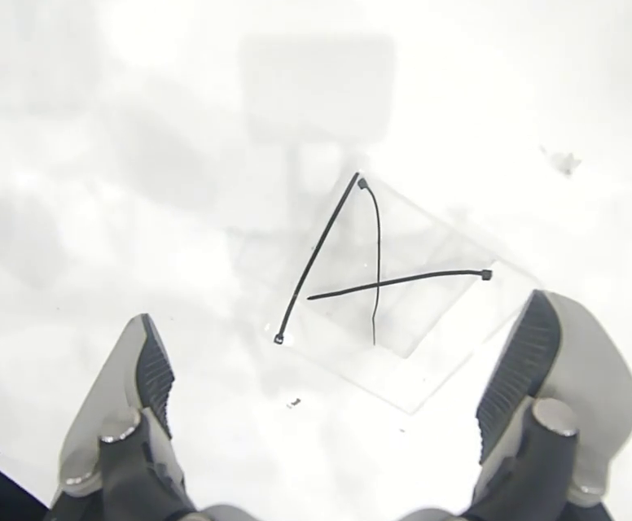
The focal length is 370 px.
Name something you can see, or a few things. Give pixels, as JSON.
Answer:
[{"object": "clear square sheet", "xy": [445, 343]}]

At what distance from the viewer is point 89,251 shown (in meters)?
0.221

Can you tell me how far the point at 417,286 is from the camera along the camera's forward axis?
0.197 meters

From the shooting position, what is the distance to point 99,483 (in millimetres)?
74

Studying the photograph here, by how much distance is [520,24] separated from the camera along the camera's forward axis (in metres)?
0.148

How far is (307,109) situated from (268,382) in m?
0.168

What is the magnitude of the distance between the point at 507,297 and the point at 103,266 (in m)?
0.234

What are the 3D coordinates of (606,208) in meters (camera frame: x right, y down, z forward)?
(0.136, -0.023, 0.167)

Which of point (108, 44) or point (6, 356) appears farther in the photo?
point (6, 356)

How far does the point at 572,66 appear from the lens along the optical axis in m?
0.150

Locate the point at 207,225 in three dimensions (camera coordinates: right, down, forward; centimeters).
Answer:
(-5.9, -1.8, 20.3)

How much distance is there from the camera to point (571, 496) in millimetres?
64

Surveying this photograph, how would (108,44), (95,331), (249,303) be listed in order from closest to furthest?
(108,44) < (249,303) < (95,331)

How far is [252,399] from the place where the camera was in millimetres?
248

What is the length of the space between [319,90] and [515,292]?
142mm

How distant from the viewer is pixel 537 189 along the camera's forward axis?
0.554 ft

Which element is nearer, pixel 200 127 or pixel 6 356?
pixel 200 127
